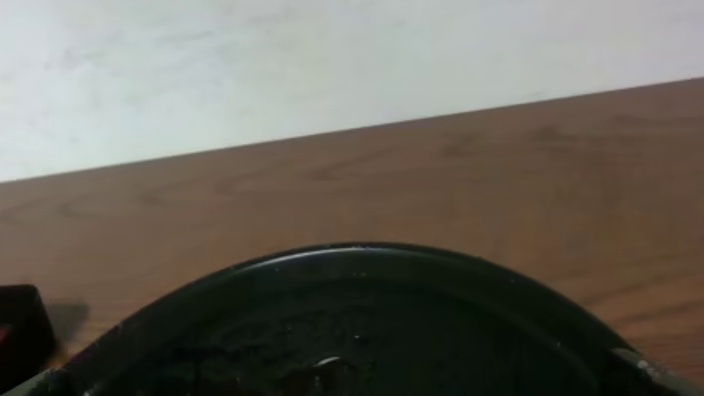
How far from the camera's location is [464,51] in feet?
1.906

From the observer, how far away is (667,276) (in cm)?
33.7

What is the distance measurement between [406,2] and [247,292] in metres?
0.359

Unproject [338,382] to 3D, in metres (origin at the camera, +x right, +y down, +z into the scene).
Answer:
(-0.008, 0.103, 0.291)

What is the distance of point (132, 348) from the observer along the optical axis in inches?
13.20

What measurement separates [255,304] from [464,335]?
140 millimetres

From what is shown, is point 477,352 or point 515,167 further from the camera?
point 515,167

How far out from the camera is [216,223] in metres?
0.495

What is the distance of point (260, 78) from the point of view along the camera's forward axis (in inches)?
23.44

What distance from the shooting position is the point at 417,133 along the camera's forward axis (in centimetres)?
58.6

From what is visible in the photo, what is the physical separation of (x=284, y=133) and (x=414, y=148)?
16.6 centimetres

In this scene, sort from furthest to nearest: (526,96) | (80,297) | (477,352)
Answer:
1. (526,96)
2. (80,297)
3. (477,352)

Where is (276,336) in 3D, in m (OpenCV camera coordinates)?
(-0.048, 0.088, 0.329)

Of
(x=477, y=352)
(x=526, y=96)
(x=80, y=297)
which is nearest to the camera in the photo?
(x=477, y=352)

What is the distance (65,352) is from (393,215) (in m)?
0.276

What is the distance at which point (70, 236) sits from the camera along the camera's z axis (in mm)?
525

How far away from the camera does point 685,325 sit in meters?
0.302

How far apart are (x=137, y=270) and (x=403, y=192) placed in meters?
0.246

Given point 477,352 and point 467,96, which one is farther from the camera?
point 467,96

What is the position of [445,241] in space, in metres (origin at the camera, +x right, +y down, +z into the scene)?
(0.071, 0.033, 0.409)

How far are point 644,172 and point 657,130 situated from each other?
8.0 centimetres

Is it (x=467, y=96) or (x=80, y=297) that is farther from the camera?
(x=467, y=96)

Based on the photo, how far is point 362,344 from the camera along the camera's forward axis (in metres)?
0.310
